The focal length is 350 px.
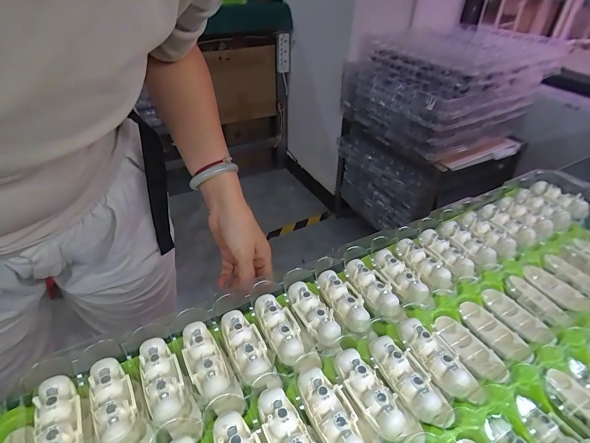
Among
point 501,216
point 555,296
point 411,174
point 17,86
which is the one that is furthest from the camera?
point 411,174

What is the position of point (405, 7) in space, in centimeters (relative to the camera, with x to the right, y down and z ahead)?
(37.1, -72.1, 119.1)

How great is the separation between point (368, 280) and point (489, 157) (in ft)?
3.207

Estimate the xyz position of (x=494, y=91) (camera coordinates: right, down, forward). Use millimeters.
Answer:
(561, -365, 991)

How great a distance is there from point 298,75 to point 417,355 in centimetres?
156.6

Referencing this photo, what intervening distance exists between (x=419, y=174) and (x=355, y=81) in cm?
38.4

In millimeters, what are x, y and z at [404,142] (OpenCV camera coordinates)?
(335, -244, 1081)

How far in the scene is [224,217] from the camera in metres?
0.406

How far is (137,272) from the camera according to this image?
1.688 ft

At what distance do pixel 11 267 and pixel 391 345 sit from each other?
37.1 cm

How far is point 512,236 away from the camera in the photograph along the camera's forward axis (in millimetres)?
356

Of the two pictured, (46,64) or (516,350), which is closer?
(46,64)

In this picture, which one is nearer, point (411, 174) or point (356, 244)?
point (356, 244)

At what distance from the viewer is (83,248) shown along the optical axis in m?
0.411

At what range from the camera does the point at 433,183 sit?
1.059 m

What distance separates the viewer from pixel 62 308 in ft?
1.900

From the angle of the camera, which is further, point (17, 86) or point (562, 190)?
point (562, 190)

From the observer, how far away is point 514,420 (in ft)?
0.764

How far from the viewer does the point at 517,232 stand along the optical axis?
360 millimetres

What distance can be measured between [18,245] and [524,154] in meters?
1.235

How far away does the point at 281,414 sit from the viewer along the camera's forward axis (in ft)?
0.716

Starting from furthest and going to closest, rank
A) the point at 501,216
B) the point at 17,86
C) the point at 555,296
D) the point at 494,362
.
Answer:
the point at 501,216 > the point at 555,296 > the point at 494,362 > the point at 17,86

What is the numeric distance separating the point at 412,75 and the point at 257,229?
904 millimetres
